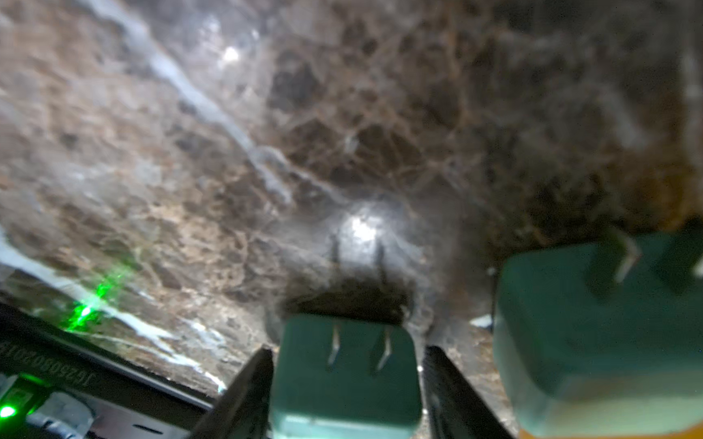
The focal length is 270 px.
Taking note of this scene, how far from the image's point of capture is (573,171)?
0.181 ft

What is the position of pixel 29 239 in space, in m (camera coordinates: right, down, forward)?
(-0.085, 0.005, 0.070)

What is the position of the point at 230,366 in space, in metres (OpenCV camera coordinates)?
(-0.050, 0.057, 0.115)

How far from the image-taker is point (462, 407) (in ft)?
0.23

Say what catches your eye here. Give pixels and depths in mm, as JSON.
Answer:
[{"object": "teal-green plug", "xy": [346, 381], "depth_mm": 72}]

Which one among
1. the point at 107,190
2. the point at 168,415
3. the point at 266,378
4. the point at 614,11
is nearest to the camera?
the point at 614,11

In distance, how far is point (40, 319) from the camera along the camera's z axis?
96 millimetres

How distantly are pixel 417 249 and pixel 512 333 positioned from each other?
0.089ft

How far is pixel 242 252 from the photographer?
7.2 cm

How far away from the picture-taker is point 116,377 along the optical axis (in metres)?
0.12

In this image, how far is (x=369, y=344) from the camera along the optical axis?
78mm

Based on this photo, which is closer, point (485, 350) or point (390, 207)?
point (390, 207)

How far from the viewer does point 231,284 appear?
0.264 ft

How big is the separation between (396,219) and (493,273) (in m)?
0.03

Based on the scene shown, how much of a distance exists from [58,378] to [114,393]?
0.02m

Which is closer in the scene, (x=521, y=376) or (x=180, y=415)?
(x=521, y=376)

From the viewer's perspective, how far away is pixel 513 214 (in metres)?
0.06

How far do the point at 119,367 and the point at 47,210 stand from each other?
8.5 cm
